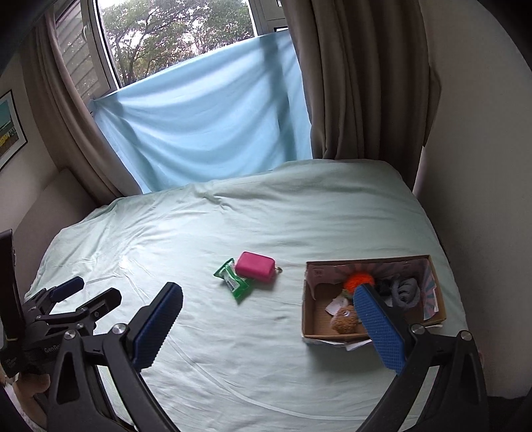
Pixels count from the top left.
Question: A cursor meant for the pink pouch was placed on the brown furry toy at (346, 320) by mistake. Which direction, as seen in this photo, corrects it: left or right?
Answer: left

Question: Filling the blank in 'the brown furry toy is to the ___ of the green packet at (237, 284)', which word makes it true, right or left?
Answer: right

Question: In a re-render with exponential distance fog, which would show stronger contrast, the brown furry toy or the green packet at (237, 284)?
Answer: the brown furry toy

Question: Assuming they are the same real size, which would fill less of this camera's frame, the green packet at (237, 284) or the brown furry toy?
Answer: the green packet

